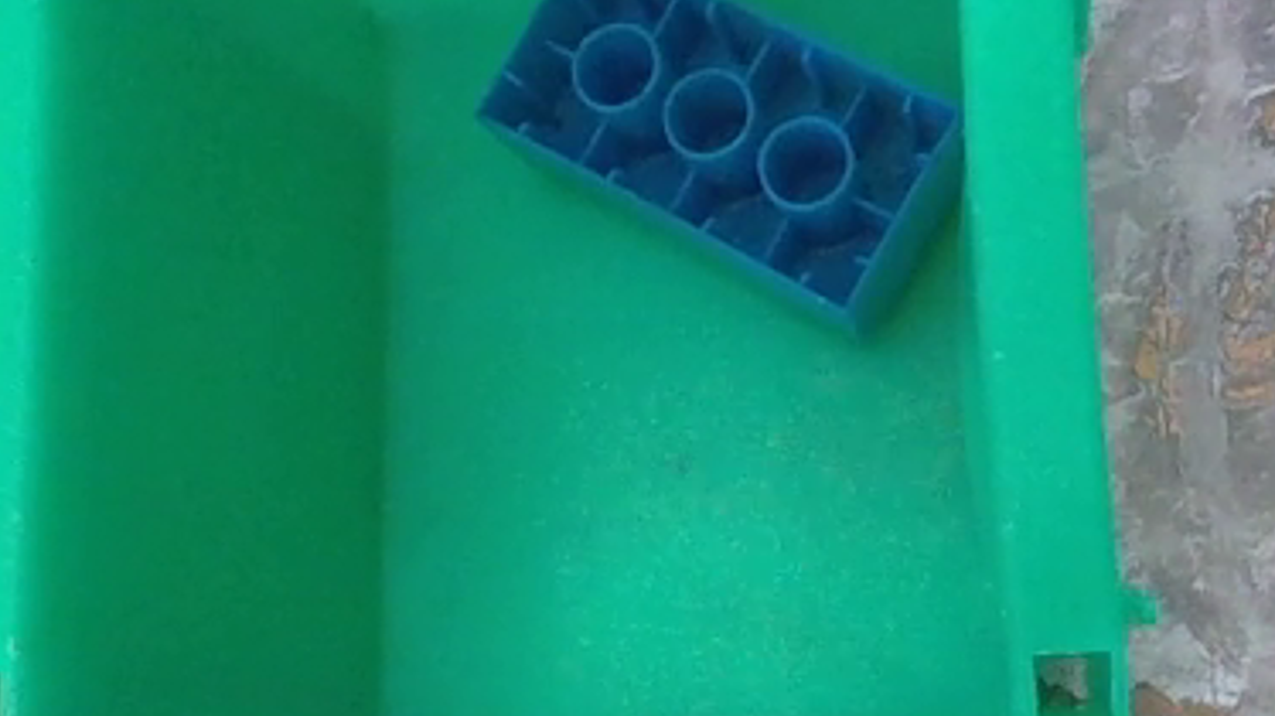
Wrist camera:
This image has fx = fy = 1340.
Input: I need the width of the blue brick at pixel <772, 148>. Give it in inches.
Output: ~1.3 inches
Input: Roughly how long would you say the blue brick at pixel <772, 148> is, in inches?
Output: ~2.6 inches
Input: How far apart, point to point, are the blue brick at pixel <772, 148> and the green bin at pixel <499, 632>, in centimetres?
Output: ~8.5 centimetres
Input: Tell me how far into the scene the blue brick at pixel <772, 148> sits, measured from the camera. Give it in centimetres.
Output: ~18.2 centimetres
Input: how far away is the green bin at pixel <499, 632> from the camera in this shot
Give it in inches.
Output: ~8.2 inches
